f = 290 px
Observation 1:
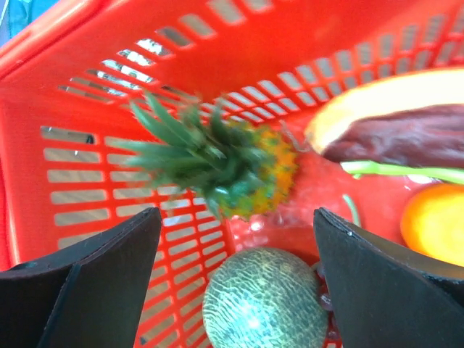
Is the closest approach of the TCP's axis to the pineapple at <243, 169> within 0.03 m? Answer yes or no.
no
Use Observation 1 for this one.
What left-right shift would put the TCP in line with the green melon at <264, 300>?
0.023 m to the right
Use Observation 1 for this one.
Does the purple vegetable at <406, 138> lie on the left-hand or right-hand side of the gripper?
right
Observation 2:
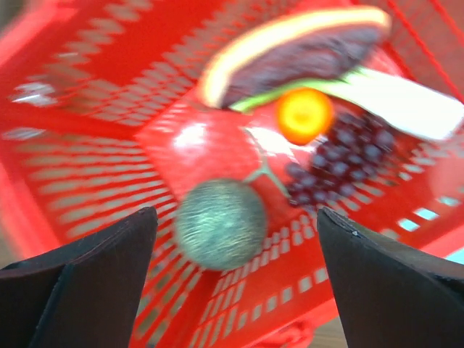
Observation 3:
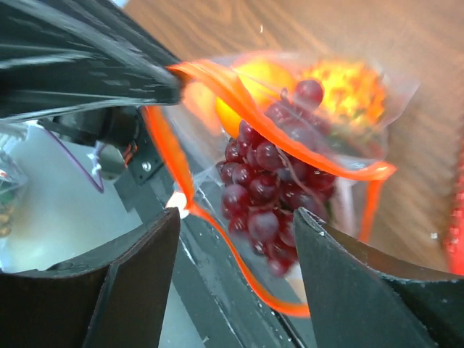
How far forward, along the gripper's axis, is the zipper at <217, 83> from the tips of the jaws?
0.024 m
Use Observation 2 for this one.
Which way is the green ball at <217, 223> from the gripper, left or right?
left
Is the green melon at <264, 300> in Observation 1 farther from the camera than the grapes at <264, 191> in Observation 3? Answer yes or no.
yes
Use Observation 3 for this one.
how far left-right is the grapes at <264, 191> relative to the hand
0.019 m to the right
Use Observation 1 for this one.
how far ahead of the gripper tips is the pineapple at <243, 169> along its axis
0.077 m
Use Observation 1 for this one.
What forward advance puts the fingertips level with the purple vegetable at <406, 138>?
0.099 m
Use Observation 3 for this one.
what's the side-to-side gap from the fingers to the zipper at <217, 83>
0.007 m to the left
